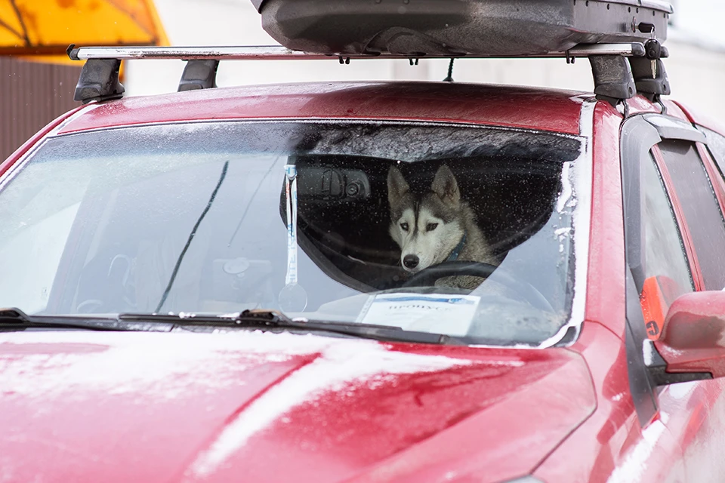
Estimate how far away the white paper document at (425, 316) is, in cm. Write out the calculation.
Endpoints: (362, 308), (473, 316)
True size ≈ 24.8 cm
Size in pixels = √((473 - 362)² + (316 - 308)²) = 111 px
Focal length ≈ 1920 px
Distance = focal length × true size / size in pixels = 1920 × 24.8 / 111 = 429.0 cm
